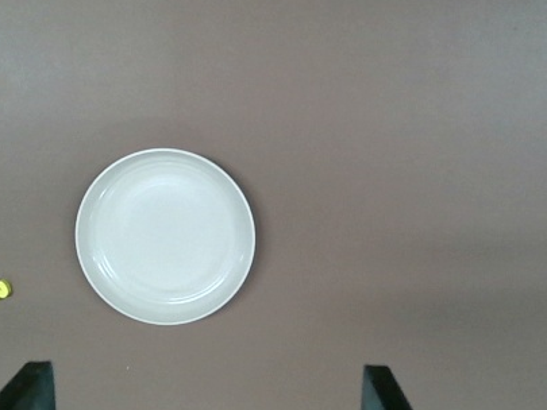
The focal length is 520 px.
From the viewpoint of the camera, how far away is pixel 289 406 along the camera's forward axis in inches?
24.90

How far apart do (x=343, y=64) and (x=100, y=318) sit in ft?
1.33

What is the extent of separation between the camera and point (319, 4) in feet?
1.85

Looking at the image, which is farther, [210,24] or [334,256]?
[334,256]

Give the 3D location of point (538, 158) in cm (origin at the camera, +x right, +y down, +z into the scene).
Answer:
(29.7, -5.3, 59.8)

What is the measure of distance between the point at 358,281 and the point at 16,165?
41.4cm

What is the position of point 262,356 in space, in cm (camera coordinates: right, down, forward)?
(-1.3, 17.9, 62.2)

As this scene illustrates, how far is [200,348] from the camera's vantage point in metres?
0.62

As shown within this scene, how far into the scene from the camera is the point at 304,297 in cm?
61.3

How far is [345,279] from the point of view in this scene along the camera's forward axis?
61.1 cm

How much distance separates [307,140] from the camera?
58.6cm

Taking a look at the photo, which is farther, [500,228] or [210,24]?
[500,228]

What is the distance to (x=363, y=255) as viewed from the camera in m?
0.61

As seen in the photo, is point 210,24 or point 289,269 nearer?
point 210,24

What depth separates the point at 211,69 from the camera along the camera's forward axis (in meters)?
0.57

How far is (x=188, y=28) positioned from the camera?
1.849ft

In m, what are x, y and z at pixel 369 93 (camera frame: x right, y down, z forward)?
(0.106, -0.124, 0.581)

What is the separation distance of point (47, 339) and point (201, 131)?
309 mm

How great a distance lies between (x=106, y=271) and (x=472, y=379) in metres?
0.45

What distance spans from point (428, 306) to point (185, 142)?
1.109 feet

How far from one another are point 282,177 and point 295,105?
81 mm
